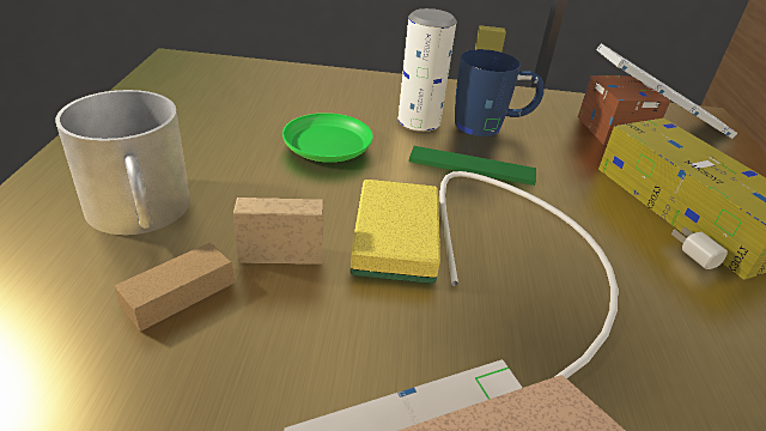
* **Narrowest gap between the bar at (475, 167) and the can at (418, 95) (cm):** 4
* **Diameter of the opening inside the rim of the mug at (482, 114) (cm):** 7
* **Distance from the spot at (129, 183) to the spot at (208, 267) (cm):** 10
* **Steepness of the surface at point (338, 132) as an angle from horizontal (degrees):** 2
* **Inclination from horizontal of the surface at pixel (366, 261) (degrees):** 89
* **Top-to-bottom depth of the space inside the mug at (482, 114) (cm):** 8
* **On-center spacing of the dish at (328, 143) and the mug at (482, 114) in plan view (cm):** 20
